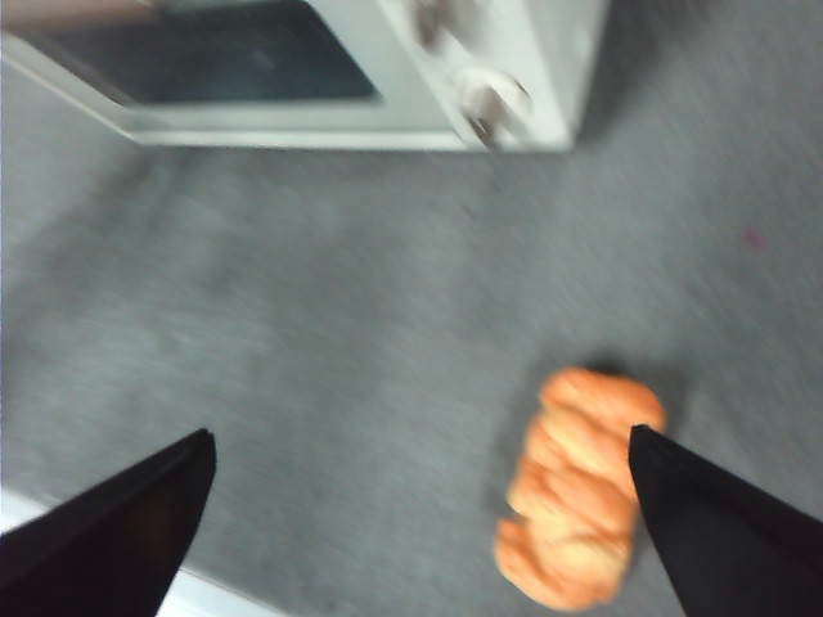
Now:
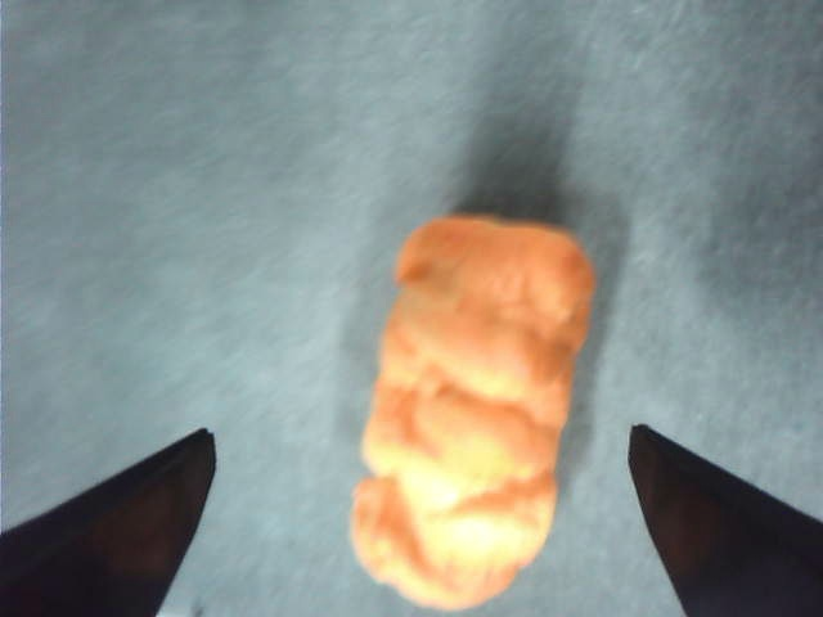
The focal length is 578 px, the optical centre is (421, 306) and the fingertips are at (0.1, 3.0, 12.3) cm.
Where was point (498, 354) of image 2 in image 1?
[602, 447]
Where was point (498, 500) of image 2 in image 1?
[594, 539]
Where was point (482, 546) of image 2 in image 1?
[581, 564]
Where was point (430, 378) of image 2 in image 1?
[559, 457]
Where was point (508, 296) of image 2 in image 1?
[611, 414]
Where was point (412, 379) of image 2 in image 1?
[548, 457]
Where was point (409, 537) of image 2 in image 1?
[533, 555]
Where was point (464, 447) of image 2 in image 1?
[577, 498]
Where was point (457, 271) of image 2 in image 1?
[579, 396]
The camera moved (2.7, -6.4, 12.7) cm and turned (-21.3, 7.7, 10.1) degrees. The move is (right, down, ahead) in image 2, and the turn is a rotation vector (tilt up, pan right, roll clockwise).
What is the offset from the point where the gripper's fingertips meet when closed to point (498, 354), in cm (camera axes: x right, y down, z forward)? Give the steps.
In image 1: (602, 447)
Lens distortion: small
Corrected for the turn = (602, 447) rotated by (21.3, -7.7, -10.1) degrees = (520, 203)
Shift in y = 203 - 354 = -151 px
Pixels from centre = 203 - 306 = -103 px
Depth = (focal length · move down - pixels from centre · move ahead) / shift = (578 · (-6.4) - (-103) · 12.7) / (-151) = (-3699.2 - (-1308.1)) / (-151) = -2391.1 / (-151) = 15.8 cm
Right of the camera = (x - centre x) · depth / focal length = (498 - 421) · 15.8 / 578 = 2.1 cm
Down from the camera = (y - centre y) · depth / focal length = (354 - 306) · 15.8 / 578 = 1.3 cm
Offset = (right, down, depth) - fingertips = (2.1, 1.3, 15.8) - (0.1, 3.0, 12.3) = (2.0, -1.7, 3.5) cm
Between the fingers? no
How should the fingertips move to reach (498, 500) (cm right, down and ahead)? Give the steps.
In image 1: (594, 539)
Lens distortion: small
Corrected for the turn = (594, 539) rotated by (21.3, -7.7, -10.1) degrees = (520, 286)
Shift in y = 286 - 500 = -214 px
Pixels from centre = 286 - 306 = -20 px
Depth = (focal length · move down - pixels from centre · move ahead) / shift = (578 · (-6.4) - (-20) · 12.7) / (-214) = (-3699.2 - (-254)) / (-214) = -3445.2 / (-214) = 16.1 cm
Right of the camera = (x - centre x) · depth / focal length = (498 - 421) · 16.1 / 578 = 2.1 cm
Down from the camera = (y - centre y) · depth / focal length = (500 - 306) · 16.1 / 578 = 5.4 cm
Offset = (right, down, depth) - fingertips = (2.1, 5.4, 16.1) - (0.1, 3.0, 12.3) = (2.0, 2.4, 3.8) cm
Between the fingers? no
